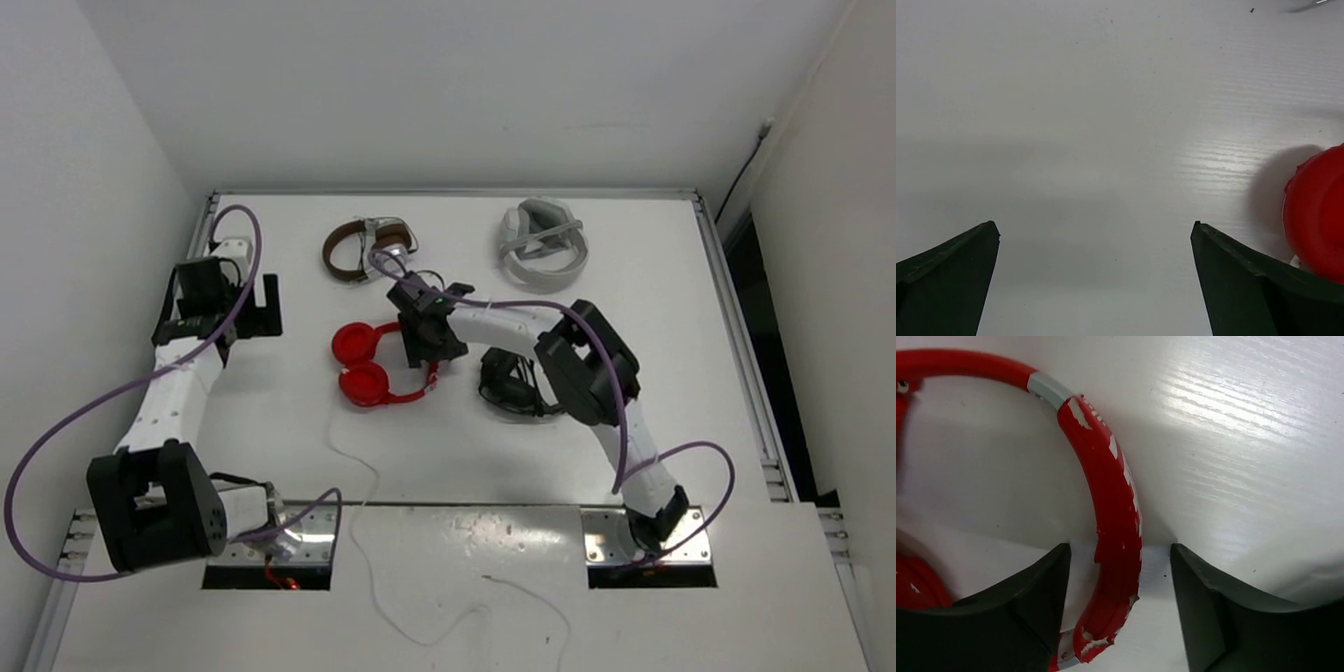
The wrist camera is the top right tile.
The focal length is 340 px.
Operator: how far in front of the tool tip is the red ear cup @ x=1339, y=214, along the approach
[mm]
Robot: 52
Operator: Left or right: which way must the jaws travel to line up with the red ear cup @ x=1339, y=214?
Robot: right
